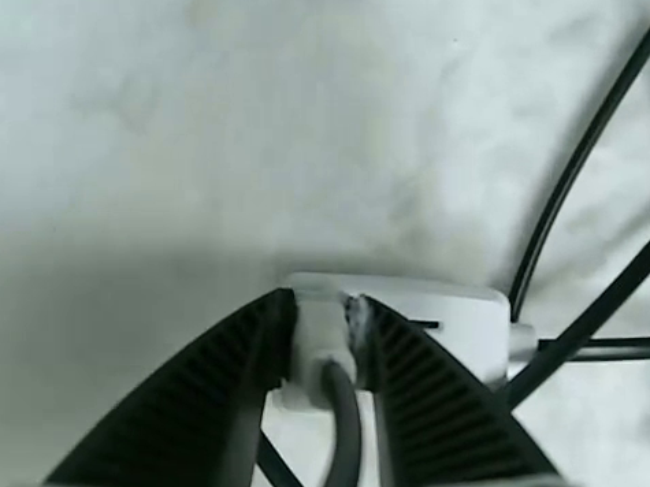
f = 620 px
Operator: Distance from camera to the spot at pixel (461, 328): does it exceed 50 millimetres?
Robot: yes
Operator: Depth of the spot at pixel (611, 92) from the viewer? A rough figure will do. Write numbers in words.
Robot: one hundred forty-six millimetres
Operator: In this picture, how far from the camera is the spot at pixel (253, 230)? A rough figure will do. Write numbers in words.
Robot: one hundred forty-seven millimetres
Operator: What's the range from the camera to the spot at pixel (418, 231)? A rough figure will do. Write numbers in words.
Robot: one hundred forty-eight millimetres
